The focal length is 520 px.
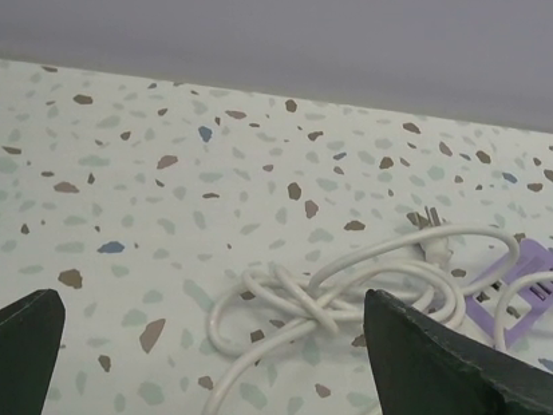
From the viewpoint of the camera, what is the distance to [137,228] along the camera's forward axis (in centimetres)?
40.8

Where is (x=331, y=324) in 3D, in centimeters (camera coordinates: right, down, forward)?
(3.4, 7.4, 33.3)

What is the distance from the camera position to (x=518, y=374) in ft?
0.291

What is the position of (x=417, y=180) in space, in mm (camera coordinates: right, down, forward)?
(132, -26, 506)

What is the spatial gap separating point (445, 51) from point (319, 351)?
356mm

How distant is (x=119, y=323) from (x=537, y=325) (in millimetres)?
321

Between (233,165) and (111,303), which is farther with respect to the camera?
(233,165)

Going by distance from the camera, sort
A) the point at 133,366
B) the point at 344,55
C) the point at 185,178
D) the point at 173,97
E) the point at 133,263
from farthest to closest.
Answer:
the point at 344,55
the point at 173,97
the point at 185,178
the point at 133,263
the point at 133,366

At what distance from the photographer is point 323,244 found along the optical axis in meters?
0.433

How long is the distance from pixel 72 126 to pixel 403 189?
1.017 feet

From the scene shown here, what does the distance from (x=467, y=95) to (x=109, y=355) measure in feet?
1.555

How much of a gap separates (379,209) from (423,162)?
3.42 inches

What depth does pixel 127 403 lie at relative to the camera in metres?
0.319

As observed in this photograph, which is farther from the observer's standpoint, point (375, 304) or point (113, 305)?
point (113, 305)

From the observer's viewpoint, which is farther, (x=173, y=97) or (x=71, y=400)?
(x=173, y=97)

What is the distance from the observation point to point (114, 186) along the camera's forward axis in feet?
1.412

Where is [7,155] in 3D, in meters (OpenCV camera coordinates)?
(-0.230, -0.044, 0.430)

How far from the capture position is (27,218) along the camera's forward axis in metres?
0.393

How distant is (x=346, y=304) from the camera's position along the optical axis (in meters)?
0.352

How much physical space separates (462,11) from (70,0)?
38.7 centimetres

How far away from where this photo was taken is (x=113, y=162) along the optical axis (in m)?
0.447

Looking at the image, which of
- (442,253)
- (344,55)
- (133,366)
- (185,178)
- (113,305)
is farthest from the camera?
(344,55)

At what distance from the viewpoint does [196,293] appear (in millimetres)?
379
